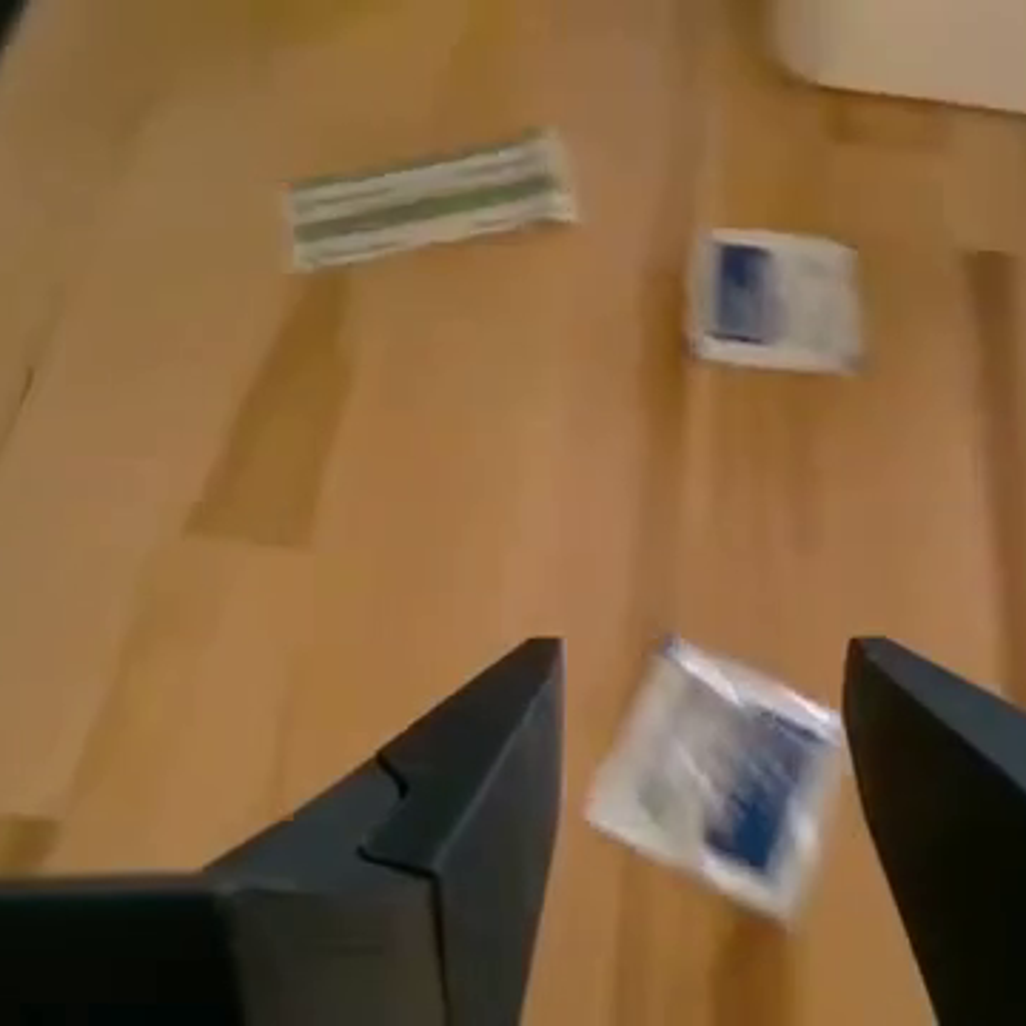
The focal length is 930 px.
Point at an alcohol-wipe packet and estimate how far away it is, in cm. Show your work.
Location: (716, 779)
Edges: (626, 728), (821, 821)
Span in pixels = √((821 − 626)² + (821 − 728)²) = 216 px
Physical span ≈ 5.1 cm
Depth = focal length × physical span ÷ span in pixels = 930 × 5.1 ÷ 216 = 22.0 cm
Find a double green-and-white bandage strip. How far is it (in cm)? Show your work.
Location: (488, 189)
Edges: (290, 226), (565, 174)
Span in pixels = √((565 − 290)² + (226 − 174)²) = 280 px
Physical span ≈ 8.6 cm
Depth = focal length × physical span ÷ span in pixels = 930 × 8.6 ÷ 280 = 28.6 cm
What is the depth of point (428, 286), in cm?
27.3
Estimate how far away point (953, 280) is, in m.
0.294
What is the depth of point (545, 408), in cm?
25.9
